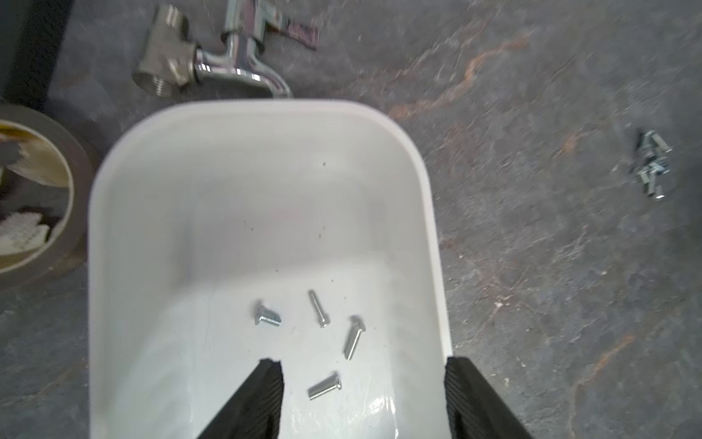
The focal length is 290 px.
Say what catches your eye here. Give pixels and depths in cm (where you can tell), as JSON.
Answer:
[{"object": "white storage box", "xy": [263, 107], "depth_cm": 15.1}, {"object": "tape roll", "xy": [2, 201]}, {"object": "chrome tap", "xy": [216, 60], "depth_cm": 19.4}]

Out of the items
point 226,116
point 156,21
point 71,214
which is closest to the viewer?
point 226,116

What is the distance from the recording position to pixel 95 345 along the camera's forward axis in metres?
0.128

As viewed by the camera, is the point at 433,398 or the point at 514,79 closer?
the point at 433,398

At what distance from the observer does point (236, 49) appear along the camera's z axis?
7.72 inches

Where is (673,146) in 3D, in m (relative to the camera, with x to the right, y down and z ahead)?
(0.330, -0.070, 0.288)

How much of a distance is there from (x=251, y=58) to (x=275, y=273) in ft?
0.451

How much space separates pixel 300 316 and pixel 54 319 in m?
0.144

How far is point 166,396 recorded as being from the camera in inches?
6.75

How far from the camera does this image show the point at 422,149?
0.236 m

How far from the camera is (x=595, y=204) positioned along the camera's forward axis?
26.2 cm

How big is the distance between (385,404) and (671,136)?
374 mm

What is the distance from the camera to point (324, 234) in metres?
0.211

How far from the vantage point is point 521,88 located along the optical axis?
0.854ft

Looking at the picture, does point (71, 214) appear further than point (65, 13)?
No

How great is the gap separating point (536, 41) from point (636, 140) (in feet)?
0.446

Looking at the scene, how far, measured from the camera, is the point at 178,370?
182mm

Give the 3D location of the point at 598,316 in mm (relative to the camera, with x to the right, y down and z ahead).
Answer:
(214, 78, 249)
